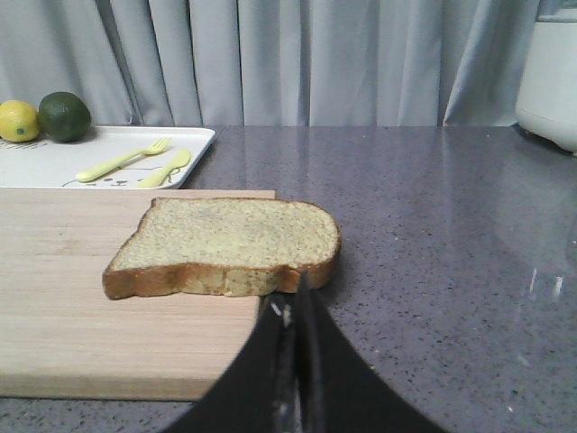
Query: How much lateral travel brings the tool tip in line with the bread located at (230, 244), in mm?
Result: left by 41 mm
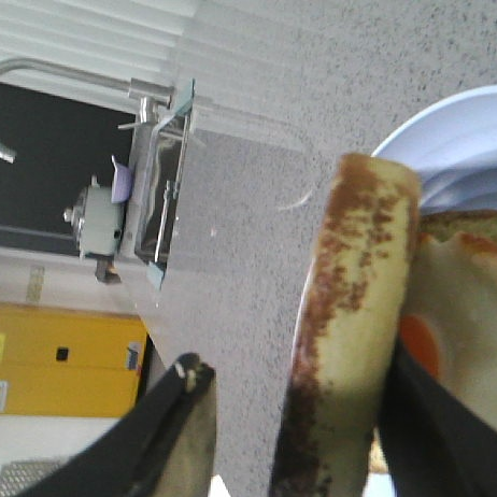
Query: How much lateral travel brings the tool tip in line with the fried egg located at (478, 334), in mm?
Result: right by 56 mm
